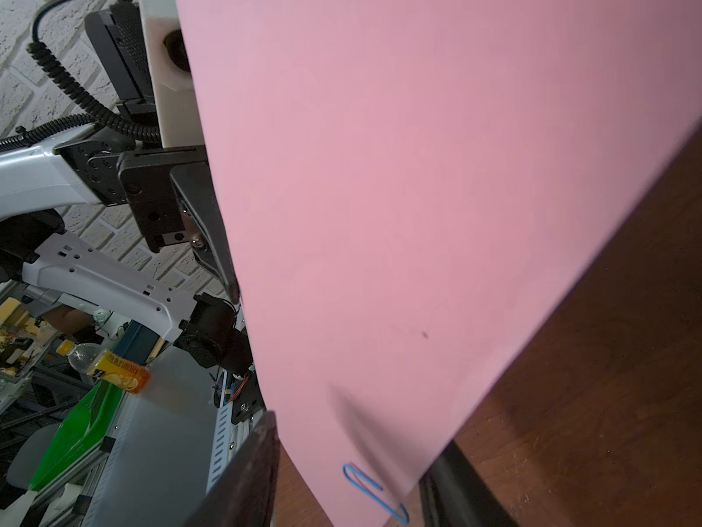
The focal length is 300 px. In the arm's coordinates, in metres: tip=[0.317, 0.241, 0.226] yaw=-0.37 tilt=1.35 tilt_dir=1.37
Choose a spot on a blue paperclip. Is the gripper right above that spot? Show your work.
Blue paperclip: at (376, 493)
Going straight down, the gripper lands at: (356, 430)
Offset right in the picture ≈ -0.009 m (measured in the arm's xy plane; from this camera angle, the point appears right of the landing spot)
Offset up in the picture ≈ -0.011 m
Picture right, in the arm's axes = (cos(yaw), sin(yaw)) = (cos(-0.37), sin(-0.37)) = (0.932, -0.362)
Picture up, in the arm's axes = (-sin(yaw), cos(yaw)) = (0.362, 0.932)
Move = offset right * picture right + offset up * picture up = -0.009 * (0.932, -0.362) + (-0.011) * (0.362, 0.932) = (-0.012, -0.007) m
Goal = tip + move = (0.317, 0.241) + (-0.012, -0.007) = (0.305, 0.234) m
Distance to move = sqrt((-0.012)^2 + (-0.007)^2) = 0.014 m
Lined up (within 0.02 m)? 0.014 < 0.02, so yes
